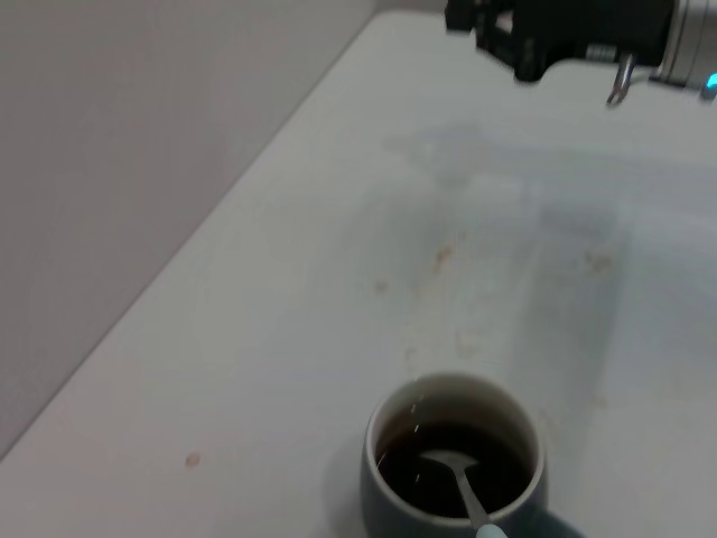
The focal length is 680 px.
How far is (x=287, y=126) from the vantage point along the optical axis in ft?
2.13

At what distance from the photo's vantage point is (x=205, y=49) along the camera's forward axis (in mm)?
513

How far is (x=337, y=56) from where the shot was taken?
72.6cm

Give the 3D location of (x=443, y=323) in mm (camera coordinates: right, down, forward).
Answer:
(63, 35, 469)

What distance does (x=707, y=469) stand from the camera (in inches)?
15.03

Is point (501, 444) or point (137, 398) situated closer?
point (501, 444)

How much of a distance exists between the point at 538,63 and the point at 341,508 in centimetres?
29.3

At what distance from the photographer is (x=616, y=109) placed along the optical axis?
2.042 ft

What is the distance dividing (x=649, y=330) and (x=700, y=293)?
51 millimetres

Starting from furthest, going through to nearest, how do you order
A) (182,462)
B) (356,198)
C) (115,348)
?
(356,198)
(115,348)
(182,462)

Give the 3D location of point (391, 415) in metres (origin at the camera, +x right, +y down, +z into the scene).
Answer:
(0.021, 0.076, 0.360)

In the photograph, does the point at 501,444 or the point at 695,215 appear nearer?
the point at 501,444

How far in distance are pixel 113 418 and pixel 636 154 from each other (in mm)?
456

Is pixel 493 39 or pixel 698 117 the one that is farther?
pixel 698 117

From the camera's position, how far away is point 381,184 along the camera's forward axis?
57.9 cm

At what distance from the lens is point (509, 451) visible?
35.5cm

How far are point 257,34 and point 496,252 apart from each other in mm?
270

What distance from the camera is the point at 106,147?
43.8 centimetres

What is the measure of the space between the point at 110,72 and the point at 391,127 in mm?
280

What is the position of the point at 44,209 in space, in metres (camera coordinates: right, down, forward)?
(-0.179, -0.037, 0.401)

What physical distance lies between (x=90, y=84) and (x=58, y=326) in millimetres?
153

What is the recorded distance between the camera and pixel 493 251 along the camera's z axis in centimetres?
51.2

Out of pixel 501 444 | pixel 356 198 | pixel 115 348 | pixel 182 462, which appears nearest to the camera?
pixel 501 444
